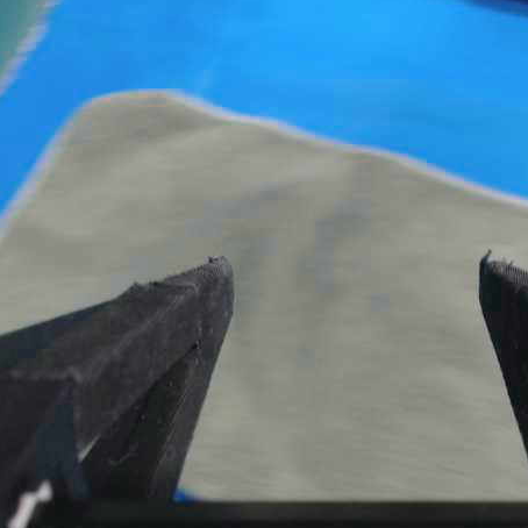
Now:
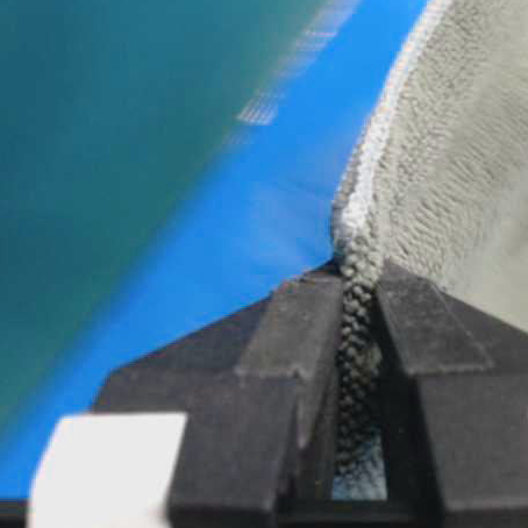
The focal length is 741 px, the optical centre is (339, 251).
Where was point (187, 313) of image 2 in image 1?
out of view
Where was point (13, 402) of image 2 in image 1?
out of view
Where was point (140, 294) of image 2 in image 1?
out of view
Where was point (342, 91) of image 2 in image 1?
[2, 177]
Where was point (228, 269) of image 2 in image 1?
out of view
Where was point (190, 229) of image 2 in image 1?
out of view
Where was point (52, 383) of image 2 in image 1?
out of view
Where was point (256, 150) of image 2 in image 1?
out of view
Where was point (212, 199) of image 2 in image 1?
out of view
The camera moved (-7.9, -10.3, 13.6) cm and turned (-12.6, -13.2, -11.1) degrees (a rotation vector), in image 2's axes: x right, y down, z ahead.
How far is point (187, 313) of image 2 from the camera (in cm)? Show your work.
In image 1: out of view, so can't triangulate
Depth by eye ≈ 27.5 cm
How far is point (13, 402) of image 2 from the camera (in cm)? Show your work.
In image 1: out of view, so can't triangulate
Depth by eye ≈ 25.9 cm
